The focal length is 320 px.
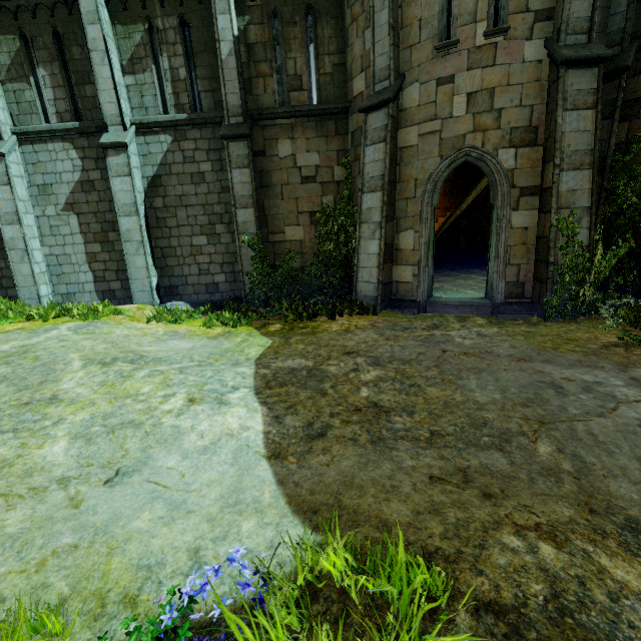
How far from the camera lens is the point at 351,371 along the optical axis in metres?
5.34

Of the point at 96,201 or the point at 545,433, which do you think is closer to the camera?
the point at 545,433

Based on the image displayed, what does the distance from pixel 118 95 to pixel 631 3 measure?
41.2 ft

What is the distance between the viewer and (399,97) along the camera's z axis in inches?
324

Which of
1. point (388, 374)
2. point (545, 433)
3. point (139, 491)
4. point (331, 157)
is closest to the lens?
point (139, 491)

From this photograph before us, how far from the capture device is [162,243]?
10.5 m

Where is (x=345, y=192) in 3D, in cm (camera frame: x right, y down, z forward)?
(77, -401, 1007)

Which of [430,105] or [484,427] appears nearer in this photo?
[484,427]

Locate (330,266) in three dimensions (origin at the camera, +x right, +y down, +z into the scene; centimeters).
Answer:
(31, -177, 1056)

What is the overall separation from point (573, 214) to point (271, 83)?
29.1ft

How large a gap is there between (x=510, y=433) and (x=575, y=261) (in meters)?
5.69

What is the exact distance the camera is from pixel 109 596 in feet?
6.68

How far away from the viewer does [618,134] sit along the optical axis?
24.1 ft

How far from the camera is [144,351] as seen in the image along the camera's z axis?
20.3ft

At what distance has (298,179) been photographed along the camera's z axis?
10164 mm

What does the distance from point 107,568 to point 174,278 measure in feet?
32.0

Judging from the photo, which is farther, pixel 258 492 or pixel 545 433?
pixel 545 433

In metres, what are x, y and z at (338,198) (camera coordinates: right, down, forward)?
(0.56, -3.90, 10.27)

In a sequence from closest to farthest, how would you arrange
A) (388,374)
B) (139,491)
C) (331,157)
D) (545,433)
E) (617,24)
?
(139,491) → (545,433) → (388,374) → (617,24) → (331,157)

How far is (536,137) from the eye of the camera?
7305mm

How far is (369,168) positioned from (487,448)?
7528 millimetres

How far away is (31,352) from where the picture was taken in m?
6.10

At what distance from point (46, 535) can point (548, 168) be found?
9.92 metres
